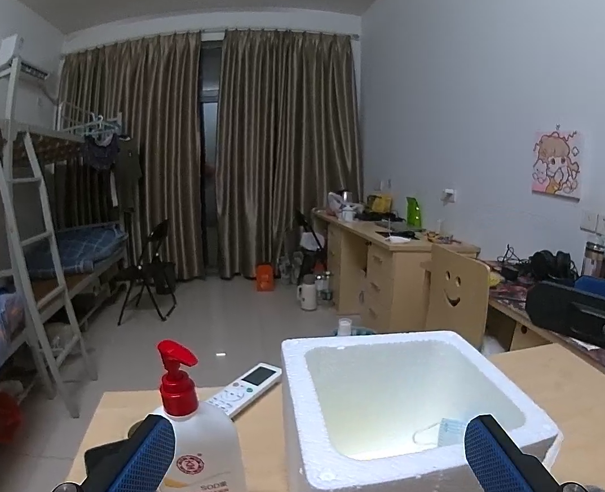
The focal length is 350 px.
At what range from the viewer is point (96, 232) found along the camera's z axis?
2943 millimetres

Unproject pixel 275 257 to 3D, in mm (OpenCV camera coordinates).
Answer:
(-276, 113, 3628)

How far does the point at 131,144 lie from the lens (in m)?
3.087

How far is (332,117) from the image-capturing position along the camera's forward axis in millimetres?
3557

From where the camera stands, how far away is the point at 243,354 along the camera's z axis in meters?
2.056

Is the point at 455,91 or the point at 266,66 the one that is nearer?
the point at 455,91

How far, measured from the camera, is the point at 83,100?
298.4cm

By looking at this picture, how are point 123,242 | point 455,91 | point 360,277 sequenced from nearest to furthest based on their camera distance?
point 455,91 → point 360,277 → point 123,242

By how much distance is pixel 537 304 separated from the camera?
4.31 inches

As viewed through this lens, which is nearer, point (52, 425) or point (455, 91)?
point (52, 425)

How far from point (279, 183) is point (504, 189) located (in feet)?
7.738

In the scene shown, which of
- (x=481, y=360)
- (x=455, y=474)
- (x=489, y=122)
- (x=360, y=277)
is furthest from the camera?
(x=360, y=277)

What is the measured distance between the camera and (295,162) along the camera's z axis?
358.9cm

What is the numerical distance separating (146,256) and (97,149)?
1.341m

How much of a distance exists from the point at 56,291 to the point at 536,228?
2376mm

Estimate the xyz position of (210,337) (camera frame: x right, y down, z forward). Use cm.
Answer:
(-63.8, 61.2, 227.0)

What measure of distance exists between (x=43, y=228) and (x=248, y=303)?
2.346m

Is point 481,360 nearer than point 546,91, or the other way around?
point 481,360

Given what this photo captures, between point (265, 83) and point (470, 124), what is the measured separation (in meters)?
2.257

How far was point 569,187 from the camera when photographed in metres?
1.147

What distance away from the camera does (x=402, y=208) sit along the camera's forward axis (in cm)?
275.0

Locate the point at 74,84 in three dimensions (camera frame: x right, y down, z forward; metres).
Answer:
(-2.479, -1.929, 2.928)

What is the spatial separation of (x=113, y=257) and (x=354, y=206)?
7.233 ft
